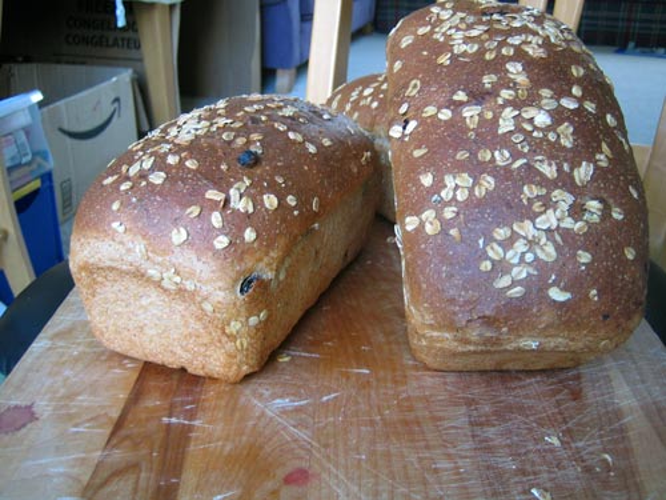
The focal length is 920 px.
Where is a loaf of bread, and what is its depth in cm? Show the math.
Pixel: (221, 232)
Endpoints: (93, 328), (362, 131)
Size in the image = √((362 − 93)² + (328 − 131)²) = 333 px
Actual size ≈ 19.5 cm
Distance from the camera = focal length × actual size ÷ size in the image = 920 × 19.5 ÷ 333 = 53.9 cm
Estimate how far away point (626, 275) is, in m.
0.523
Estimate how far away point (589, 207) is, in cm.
52.5
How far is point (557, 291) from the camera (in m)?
0.512
